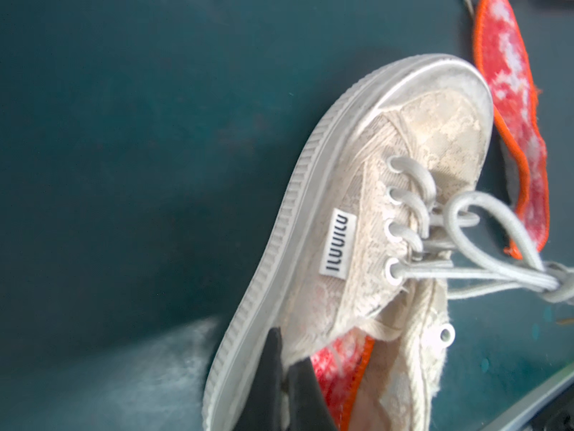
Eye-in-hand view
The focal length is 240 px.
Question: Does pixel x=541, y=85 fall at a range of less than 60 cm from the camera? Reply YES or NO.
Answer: YES.

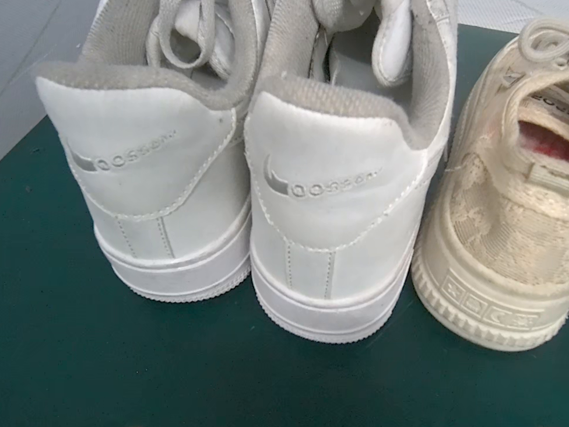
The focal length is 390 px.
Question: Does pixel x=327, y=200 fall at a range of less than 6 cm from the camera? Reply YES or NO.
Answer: NO.

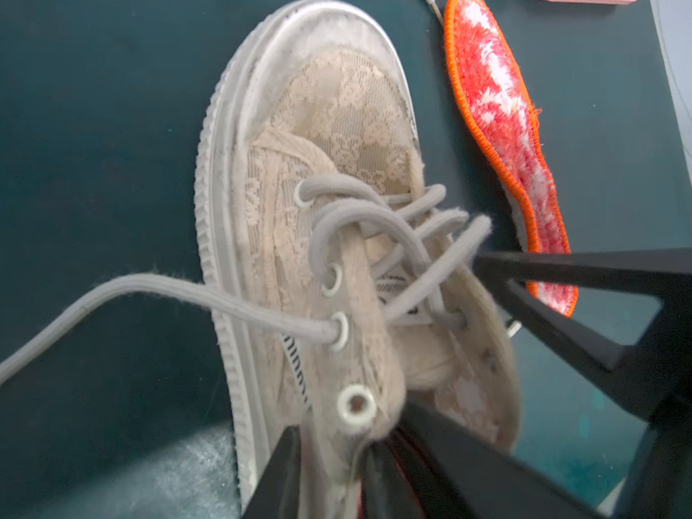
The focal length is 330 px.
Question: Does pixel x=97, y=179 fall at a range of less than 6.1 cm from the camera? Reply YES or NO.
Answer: NO.

